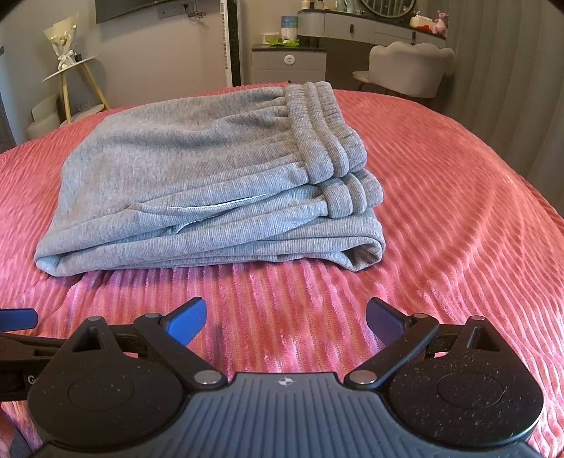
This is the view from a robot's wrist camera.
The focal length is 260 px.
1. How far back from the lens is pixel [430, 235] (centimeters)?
Looks like 23.8 cm.
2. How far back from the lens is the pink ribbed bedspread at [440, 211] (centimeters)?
Looks like 26.0 cm.
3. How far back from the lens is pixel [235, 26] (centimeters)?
Looks like 110.7 cm.
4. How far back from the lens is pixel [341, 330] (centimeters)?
Looks like 16.8 cm.
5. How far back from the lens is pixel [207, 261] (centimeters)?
Looks like 20.3 cm.
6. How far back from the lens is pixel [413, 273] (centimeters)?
Looks like 20.8 cm.
